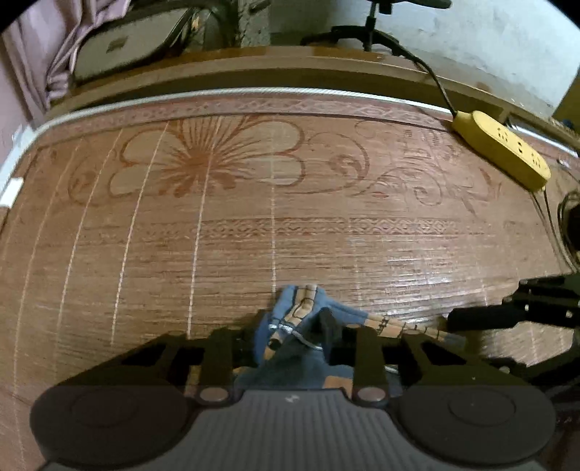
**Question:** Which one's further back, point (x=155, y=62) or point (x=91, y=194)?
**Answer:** Point (x=155, y=62)

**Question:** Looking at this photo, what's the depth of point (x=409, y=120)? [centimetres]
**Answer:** Around 28.3 cm

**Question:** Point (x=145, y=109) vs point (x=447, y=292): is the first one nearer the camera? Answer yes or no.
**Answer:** No

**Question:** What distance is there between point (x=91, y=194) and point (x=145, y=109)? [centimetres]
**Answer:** Around 13.1 cm

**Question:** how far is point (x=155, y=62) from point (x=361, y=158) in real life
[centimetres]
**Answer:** Around 30.2 cm

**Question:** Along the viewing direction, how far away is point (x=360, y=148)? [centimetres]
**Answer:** Around 25.1 cm

